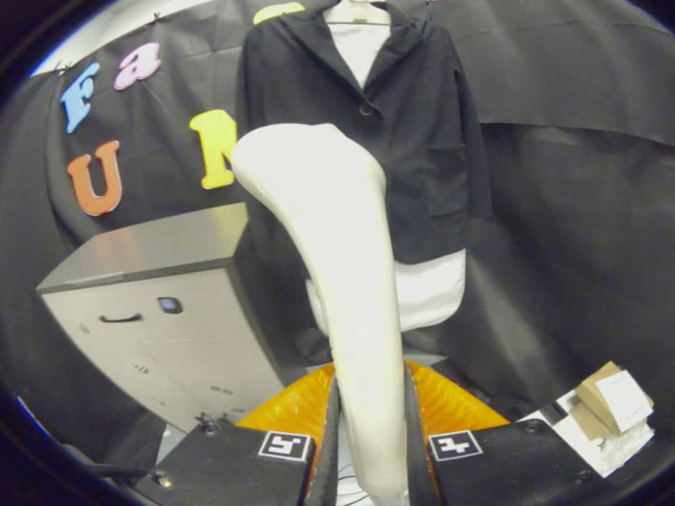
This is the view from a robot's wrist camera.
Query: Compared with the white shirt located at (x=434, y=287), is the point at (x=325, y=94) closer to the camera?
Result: yes
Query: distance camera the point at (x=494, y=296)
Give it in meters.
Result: It's about 0.930 m away.
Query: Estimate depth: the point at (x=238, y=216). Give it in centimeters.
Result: Approximately 49.4 cm.
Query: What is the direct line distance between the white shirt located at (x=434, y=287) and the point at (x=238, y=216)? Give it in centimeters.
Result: Straight line: 41.3 cm.
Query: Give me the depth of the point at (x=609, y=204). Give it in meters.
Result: About 0.362 m.
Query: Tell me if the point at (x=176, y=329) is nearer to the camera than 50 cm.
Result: yes
